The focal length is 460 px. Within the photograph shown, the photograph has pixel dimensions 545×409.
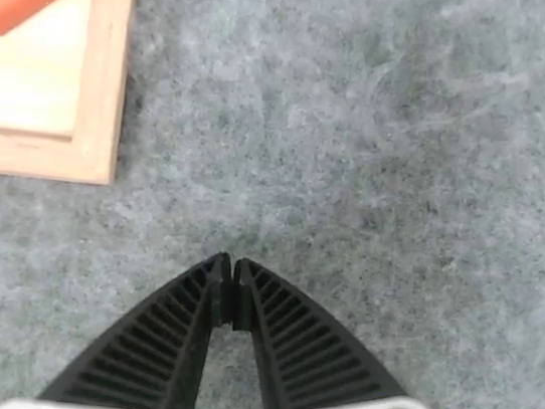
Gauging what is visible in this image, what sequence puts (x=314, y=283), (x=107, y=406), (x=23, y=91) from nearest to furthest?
(x=107, y=406) < (x=23, y=91) < (x=314, y=283)

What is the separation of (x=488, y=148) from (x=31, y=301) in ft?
0.50

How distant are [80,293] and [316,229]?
0.238 ft

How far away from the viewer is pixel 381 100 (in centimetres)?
15.0

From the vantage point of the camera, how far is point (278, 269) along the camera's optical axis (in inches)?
5.59

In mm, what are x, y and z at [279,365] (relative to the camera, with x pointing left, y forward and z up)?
(-1, 90, -31)

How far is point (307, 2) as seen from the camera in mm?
145

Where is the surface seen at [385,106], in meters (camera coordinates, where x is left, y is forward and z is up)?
(-0.037, 0.151, 0.032)

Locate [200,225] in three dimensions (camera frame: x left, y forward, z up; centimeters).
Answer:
(2.2, 13.7, -0.6)

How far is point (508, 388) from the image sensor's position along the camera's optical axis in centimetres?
15.9

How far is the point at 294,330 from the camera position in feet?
0.33

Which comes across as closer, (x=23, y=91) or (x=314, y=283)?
(x=23, y=91)

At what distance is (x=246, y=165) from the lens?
0.461 ft

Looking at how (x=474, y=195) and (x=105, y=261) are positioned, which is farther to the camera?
(x=474, y=195)

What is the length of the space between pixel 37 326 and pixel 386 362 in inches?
4.19

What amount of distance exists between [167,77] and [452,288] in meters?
0.12

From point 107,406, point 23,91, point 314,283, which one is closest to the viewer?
point 107,406

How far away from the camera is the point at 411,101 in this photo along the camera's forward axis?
6.01 inches

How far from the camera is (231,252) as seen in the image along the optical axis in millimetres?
139

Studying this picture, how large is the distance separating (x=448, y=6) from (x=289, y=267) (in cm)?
10.3

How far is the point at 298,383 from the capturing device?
0.09 meters

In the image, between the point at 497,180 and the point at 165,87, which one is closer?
the point at 165,87

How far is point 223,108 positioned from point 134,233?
4.7cm
